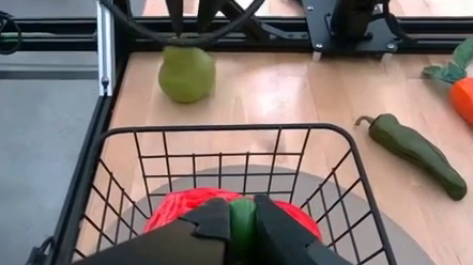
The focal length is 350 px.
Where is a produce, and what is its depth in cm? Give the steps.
Position in the image: (394, 136)
Opposite edges: (408, 161), (425, 138)
Size in the image = sqrt((425 - 408)^2 + (161 - 138)^2) = 29 px
Real size: about 3.1 cm
Depth = focal length * real size / size in the image = 350 * 3.1 / 29 = 37.4 cm
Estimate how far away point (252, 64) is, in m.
0.553
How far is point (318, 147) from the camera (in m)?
0.444
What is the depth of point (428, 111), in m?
0.471
